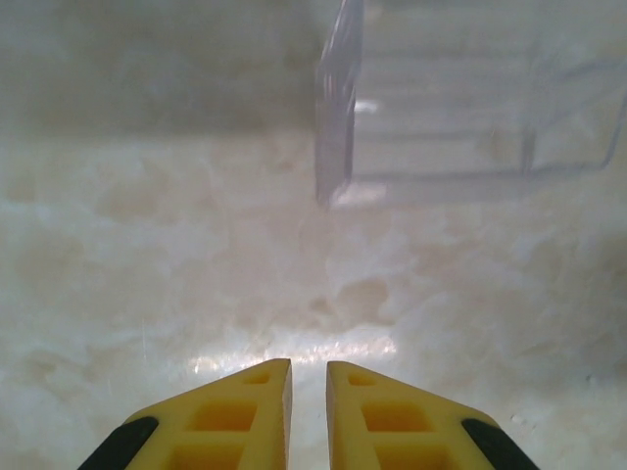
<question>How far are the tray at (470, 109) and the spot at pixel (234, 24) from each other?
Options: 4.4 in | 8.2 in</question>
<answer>4.4 in</answer>
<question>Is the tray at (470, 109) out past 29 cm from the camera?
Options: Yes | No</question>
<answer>No</answer>
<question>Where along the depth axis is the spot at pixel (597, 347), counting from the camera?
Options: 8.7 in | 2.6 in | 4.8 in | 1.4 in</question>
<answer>8.7 in</answer>
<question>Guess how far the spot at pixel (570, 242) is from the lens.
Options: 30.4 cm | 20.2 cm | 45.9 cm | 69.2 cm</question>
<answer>20.2 cm</answer>
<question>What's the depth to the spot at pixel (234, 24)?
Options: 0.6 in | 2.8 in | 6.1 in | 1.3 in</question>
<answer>6.1 in</answer>
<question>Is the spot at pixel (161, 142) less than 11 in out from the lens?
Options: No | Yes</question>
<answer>Yes</answer>
